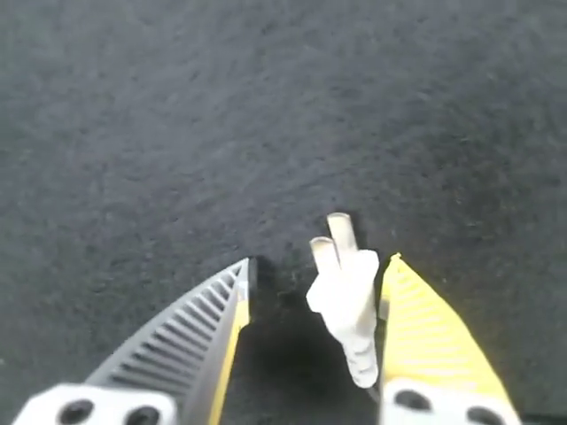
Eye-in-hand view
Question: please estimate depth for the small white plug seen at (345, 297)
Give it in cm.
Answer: 11.4 centimeters.

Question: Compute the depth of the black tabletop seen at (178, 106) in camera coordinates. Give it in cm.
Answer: 10.7 centimeters.

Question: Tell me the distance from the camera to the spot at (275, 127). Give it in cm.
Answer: 10.8 centimeters.

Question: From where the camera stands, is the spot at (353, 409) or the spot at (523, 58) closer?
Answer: The spot at (523, 58).

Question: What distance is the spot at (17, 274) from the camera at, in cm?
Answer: 12.5 centimeters.

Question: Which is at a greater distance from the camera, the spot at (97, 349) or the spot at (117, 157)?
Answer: The spot at (97, 349).

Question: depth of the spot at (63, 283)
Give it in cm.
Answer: 12.5 centimeters.

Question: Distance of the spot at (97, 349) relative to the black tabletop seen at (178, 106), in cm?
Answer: 8.4 centimeters.

